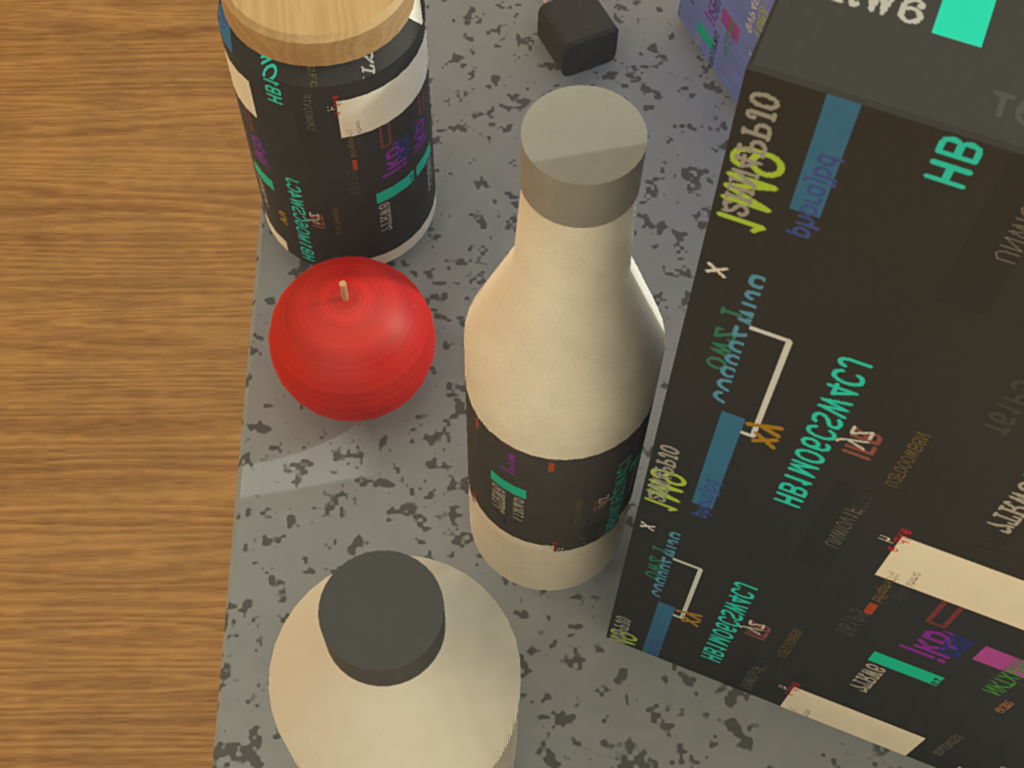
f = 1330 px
Say whether the bottle at x=563, y=350 is located less than 0.16 m from the camera that shot this. True or false?
Answer:
false
With point x=477, y=311 as zero, what's the depth of the charger at x=577, y=34 (metres)?
Answer:
0.220
point x=849, y=630 further than 0.6 m from cam
True or false?
Answer:
false
Is point x=311, y=288 more than 0.3 m from where the picture was taken? True or false?
Answer:
true
Guess how far point x=372, y=697 is from the lens. In metres, please.
Answer:
0.329
Out of point x=543, y=226 and point x=42, y=630, which is closer in?
Answer:
point x=543, y=226
what is distance between the charger at x=577, y=34 and point x=849, y=630
In metres, please.
Answer:
0.319
Straight-line distance, point x=543, y=226 to the bottle at x=563, y=350 (metres)?
Answer:
0.047
